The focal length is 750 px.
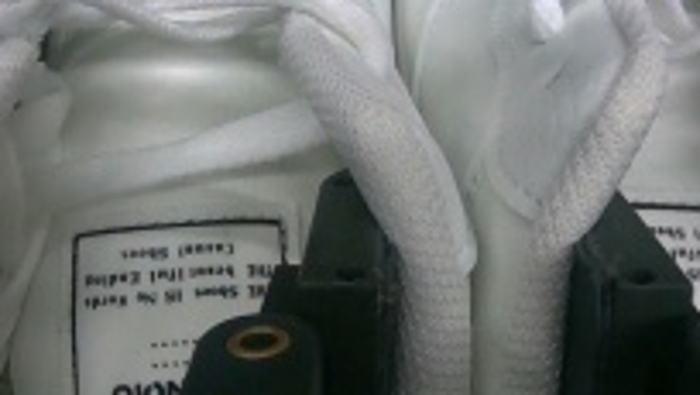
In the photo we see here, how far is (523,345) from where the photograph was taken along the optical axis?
0.285 ft

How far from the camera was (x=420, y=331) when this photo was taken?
88 millimetres

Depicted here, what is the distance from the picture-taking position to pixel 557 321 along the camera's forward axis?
0.087 metres

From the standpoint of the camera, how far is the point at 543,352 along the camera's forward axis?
87 mm

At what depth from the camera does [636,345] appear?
0.075m

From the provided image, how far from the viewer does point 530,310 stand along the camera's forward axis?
0.286 feet

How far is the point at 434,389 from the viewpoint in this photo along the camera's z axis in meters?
0.088
